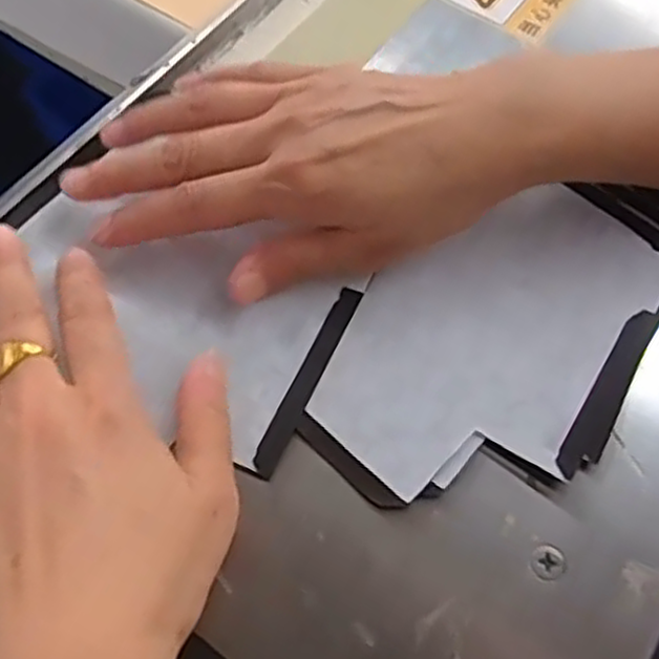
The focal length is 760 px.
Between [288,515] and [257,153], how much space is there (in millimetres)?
132

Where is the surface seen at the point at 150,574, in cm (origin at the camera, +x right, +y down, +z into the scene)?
(-5.1, 7.0, 22.3)

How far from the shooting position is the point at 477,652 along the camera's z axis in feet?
0.827

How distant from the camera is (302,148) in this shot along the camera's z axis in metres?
0.279

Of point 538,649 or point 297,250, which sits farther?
point 297,250

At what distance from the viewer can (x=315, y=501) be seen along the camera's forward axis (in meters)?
0.272

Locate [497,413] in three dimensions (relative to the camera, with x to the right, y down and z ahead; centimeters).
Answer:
(6.3, 3.1, 28.3)

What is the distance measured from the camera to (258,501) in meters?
0.271

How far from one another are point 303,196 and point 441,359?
8.1 centimetres

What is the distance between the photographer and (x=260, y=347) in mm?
293

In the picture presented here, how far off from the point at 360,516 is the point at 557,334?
10.6 cm

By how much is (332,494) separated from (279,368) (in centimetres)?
5.1

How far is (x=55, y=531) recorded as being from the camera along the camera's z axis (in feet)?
0.720

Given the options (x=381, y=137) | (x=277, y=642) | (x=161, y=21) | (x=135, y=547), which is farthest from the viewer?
(x=161, y=21)

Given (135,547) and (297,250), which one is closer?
(135,547)

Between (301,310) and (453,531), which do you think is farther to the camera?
(301,310)

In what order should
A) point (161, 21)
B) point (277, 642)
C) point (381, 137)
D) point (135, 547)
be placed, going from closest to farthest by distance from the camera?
1. point (135, 547)
2. point (277, 642)
3. point (381, 137)
4. point (161, 21)

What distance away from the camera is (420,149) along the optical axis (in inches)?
10.95

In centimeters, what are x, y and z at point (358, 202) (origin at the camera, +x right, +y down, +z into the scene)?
(1.1, -4.7, 28.1)

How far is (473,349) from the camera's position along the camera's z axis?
29.5cm

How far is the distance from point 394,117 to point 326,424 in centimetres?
11.6

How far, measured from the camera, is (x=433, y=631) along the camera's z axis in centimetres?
25.5

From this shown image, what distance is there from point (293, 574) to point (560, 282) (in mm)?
156
